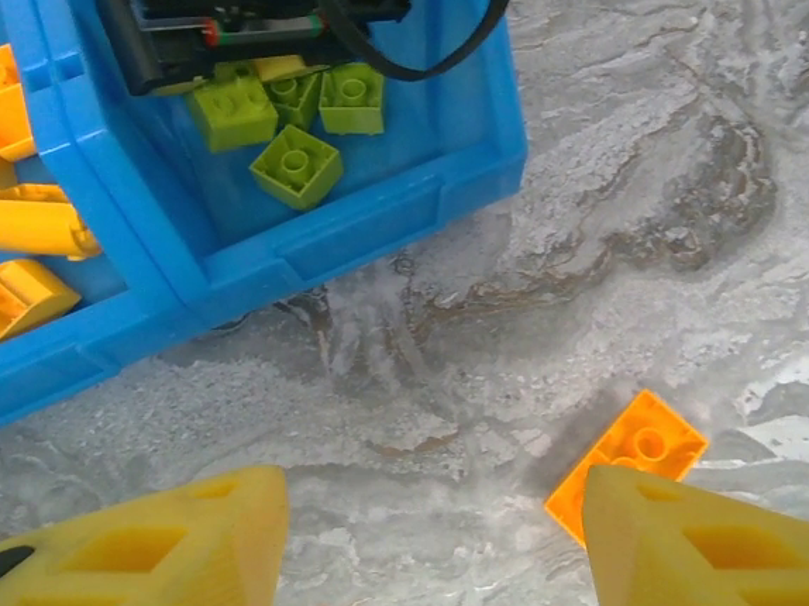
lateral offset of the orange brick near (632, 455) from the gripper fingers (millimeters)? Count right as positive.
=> 78
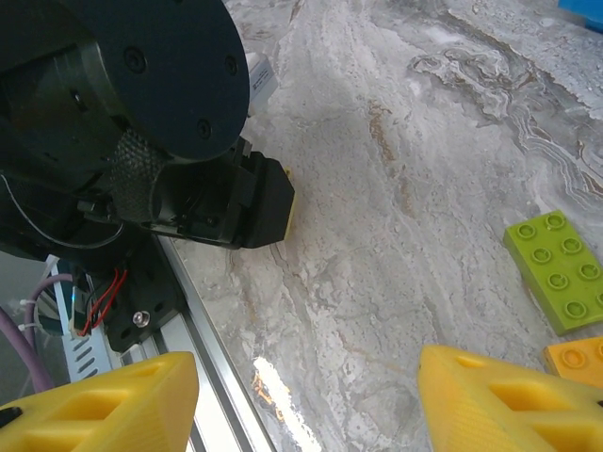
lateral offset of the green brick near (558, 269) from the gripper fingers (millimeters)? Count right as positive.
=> 140
